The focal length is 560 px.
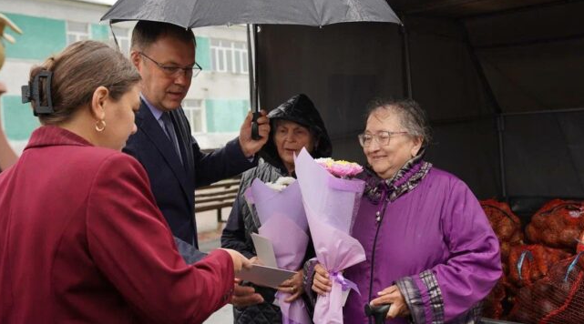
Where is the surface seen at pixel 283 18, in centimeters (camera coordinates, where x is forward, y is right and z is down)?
(221, -3, -57)

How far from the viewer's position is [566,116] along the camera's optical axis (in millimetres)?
5033

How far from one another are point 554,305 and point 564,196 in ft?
7.79

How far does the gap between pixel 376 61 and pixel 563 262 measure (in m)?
2.09

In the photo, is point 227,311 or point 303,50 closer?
point 303,50

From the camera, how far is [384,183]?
237 cm

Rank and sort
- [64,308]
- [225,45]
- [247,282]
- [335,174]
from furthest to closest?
1. [225,45]
2. [247,282]
3. [335,174]
4. [64,308]

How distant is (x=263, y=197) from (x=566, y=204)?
2578 mm

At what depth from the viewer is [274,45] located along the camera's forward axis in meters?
4.07

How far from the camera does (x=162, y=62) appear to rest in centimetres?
229

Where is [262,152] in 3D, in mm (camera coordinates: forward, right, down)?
(3122, -163, -54)

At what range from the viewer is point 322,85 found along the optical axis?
4247mm

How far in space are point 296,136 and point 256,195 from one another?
2.48 ft

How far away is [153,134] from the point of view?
225 centimetres

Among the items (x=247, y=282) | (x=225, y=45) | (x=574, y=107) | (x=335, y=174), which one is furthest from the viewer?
(x=225, y=45)

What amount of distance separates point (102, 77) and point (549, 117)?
4660mm

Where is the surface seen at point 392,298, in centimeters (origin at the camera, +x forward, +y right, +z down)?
(214, 38, 52)

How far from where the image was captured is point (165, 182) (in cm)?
228

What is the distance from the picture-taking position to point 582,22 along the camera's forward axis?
4.53 meters

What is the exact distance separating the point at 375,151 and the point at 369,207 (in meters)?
0.24

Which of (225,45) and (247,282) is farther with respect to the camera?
(225,45)

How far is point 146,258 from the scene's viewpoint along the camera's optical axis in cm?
136

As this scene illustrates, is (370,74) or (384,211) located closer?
(384,211)
